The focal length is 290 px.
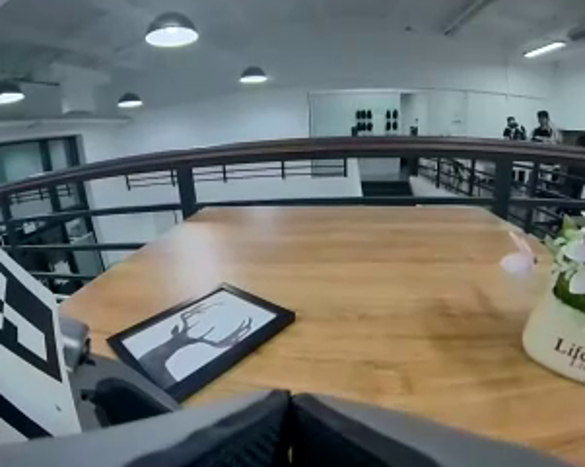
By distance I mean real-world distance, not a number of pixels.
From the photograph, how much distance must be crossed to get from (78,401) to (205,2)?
4.868m

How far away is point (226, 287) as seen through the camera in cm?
46.9

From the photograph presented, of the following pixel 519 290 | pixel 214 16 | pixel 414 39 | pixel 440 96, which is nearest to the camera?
pixel 519 290

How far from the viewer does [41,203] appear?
4809 millimetres

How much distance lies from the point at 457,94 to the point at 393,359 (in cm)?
645.1

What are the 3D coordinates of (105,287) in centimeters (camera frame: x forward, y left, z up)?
(49.4, 35.4, -9.9)

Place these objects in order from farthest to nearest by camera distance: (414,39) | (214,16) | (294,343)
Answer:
1. (414,39)
2. (214,16)
3. (294,343)

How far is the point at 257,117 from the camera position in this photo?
5.536 m

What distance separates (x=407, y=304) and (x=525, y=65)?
277.39 inches

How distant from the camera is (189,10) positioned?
3.593 meters

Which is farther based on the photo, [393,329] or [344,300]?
[344,300]

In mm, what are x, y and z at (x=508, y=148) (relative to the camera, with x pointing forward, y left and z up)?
(937, -796, 319)

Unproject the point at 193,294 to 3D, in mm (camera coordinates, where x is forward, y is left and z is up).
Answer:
(464, 164, -101)

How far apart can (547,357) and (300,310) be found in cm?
31.8

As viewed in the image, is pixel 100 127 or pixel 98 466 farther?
pixel 100 127

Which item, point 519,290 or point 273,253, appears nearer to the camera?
point 519,290

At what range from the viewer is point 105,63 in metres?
4.380

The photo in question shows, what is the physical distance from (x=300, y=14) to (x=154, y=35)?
9.479 ft

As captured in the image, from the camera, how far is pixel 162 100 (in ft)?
17.259

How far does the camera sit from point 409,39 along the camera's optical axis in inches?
182.51

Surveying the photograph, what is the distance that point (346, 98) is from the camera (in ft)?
18.328

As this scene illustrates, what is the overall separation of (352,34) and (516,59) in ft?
10.907

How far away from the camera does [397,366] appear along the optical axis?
29.6 centimetres
